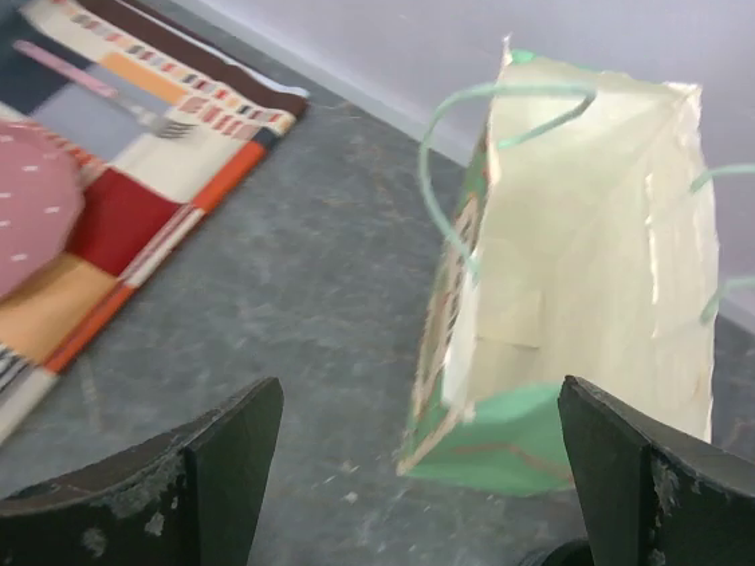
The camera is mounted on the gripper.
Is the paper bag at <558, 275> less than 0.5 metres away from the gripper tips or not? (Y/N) Y
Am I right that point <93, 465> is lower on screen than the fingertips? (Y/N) Y
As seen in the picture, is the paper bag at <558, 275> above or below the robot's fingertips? above
